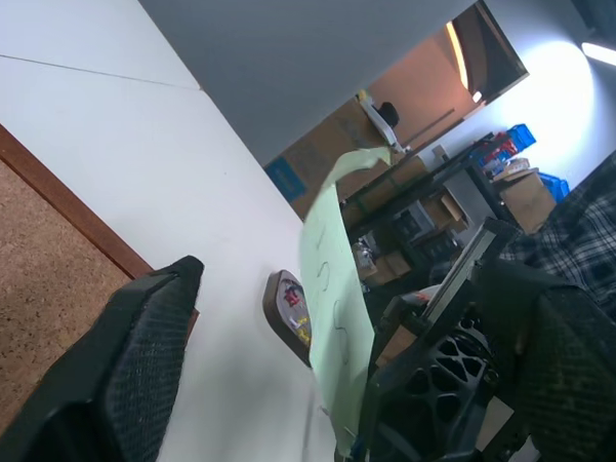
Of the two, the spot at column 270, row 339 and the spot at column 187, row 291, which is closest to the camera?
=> the spot at column 187, row 291
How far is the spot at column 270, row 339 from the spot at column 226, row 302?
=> about 2.2 in
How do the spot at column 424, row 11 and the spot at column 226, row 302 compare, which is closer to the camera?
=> the spot at column 226, row 302
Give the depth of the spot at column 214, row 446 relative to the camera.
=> about 8.5 in
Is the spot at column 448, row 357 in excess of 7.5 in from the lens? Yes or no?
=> no
